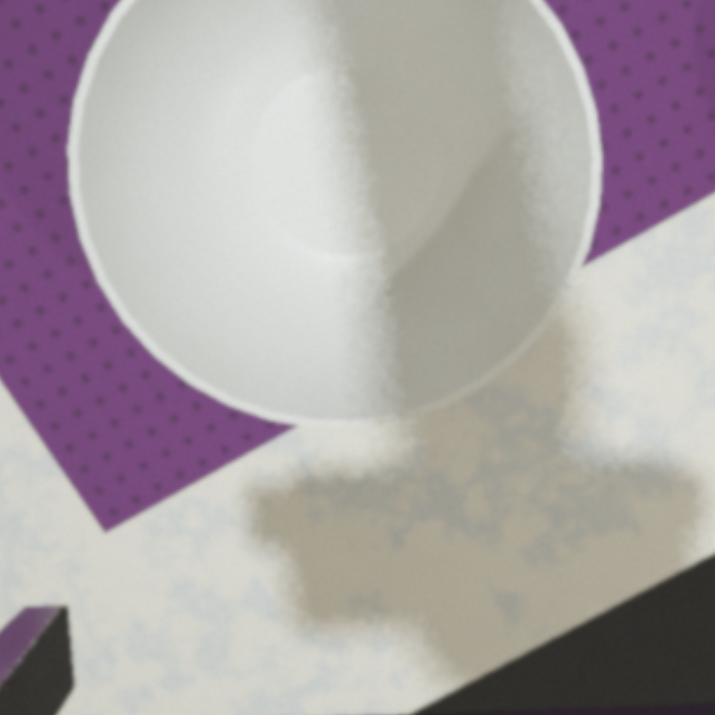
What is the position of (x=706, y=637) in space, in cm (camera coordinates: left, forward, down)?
(-29.6, 86.2, 23.6)

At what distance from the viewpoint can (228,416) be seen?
43.6cm

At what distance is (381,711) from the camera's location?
47.2cm

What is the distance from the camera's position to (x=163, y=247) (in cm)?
38.7

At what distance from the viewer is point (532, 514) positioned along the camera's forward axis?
17.47 inches

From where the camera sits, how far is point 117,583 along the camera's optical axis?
0.460m

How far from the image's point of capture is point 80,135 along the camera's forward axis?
348 millimetres

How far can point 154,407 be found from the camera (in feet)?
1.431

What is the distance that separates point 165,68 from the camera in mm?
370
